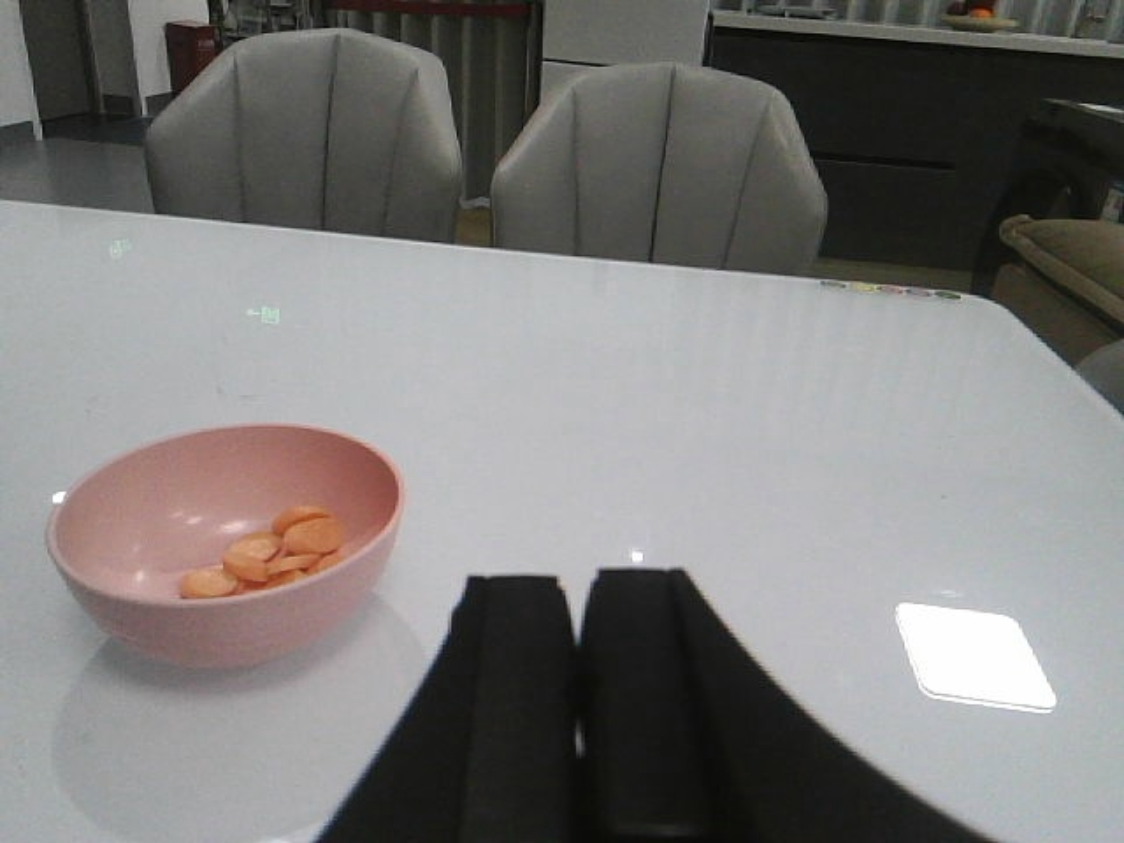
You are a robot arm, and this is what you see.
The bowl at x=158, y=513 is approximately 4.8 inches in width.
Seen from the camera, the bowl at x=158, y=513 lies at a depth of 15.2 inches.
